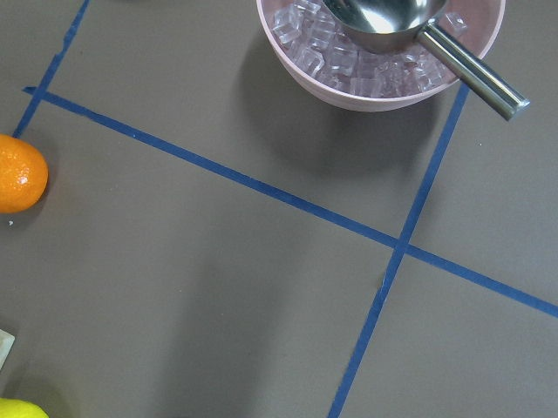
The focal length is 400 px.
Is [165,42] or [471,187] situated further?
[165,42]

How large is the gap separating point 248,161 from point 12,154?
21.5 centimetres

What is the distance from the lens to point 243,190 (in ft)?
1.309

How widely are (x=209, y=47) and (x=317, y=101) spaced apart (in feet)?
0.415

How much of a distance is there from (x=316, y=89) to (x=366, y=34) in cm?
5.6

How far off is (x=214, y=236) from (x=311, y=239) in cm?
9.4

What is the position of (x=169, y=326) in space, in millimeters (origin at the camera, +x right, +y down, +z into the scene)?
(-105, 113, 384)

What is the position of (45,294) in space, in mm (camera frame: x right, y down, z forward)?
(-228, 85, 391)

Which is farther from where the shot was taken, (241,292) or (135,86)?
(135,86)

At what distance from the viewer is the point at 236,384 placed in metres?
0.376

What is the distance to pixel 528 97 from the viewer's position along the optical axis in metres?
0.403

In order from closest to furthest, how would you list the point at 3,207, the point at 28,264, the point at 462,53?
the point at 462,53 < the point at 3,207 < the point at 28,264

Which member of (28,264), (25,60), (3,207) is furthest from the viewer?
(25,60)

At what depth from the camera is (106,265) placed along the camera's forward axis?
39.3 centimetres

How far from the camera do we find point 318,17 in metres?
0.369

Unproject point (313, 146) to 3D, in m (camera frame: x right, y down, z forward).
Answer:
(0.033, -0.061, 0.402)

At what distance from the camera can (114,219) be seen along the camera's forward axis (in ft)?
1.308

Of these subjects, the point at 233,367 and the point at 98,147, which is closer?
the point at 233,367

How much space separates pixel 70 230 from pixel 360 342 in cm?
30.2

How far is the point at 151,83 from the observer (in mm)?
416

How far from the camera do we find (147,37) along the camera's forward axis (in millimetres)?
422

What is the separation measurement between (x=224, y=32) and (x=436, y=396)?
413mm

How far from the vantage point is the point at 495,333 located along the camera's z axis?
0.375 meters
